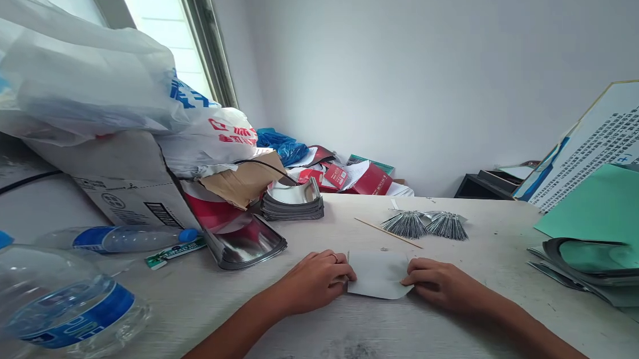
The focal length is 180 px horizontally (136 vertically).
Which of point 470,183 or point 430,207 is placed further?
point 470,183

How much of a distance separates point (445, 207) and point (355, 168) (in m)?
0.673

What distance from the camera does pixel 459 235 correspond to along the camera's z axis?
383 millimetres

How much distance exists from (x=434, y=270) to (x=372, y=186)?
30.23 inches

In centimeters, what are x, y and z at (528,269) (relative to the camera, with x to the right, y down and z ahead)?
(42.5, 24.5, 28.9)

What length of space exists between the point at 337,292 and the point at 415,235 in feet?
0.808

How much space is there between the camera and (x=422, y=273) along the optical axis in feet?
0.812

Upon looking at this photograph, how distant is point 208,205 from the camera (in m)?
0.420

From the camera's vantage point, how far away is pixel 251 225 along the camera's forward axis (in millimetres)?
439

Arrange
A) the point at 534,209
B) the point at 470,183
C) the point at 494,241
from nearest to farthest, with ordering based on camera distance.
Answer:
1. the point at 494,241
2. the point at 534,209
3. the point at 470,183

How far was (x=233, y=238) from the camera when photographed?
0.411m

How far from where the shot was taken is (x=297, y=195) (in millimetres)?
455

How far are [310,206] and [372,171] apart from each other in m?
0.660

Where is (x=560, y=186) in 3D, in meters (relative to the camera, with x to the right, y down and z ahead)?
(0.769, 0.030, 0.445)

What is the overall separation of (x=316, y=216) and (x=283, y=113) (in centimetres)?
92.7

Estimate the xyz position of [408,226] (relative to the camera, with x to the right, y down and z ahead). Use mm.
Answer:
(219, 154, 409)

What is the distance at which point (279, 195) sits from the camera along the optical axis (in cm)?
45.6

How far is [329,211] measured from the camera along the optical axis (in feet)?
1.760

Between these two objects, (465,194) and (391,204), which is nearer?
(391,204)

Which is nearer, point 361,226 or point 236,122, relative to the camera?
point 361,226

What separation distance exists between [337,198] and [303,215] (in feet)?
0.573

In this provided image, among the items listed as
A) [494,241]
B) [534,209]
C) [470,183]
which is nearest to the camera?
[494,241]

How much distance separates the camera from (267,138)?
1000 millimetres
